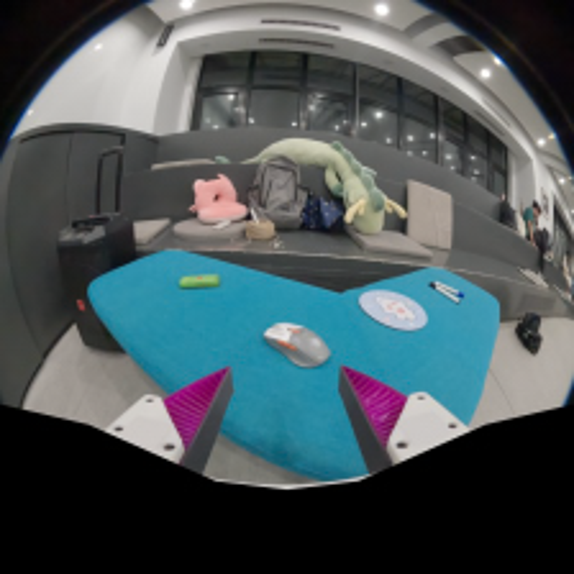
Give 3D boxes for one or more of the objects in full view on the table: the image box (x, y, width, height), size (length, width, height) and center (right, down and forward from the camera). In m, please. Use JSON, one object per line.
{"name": "grey computer mouse", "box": [264, 323, 67, 43], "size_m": [0.117, 0.050, 0.037], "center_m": [0.015, 0.102, 0.387]}

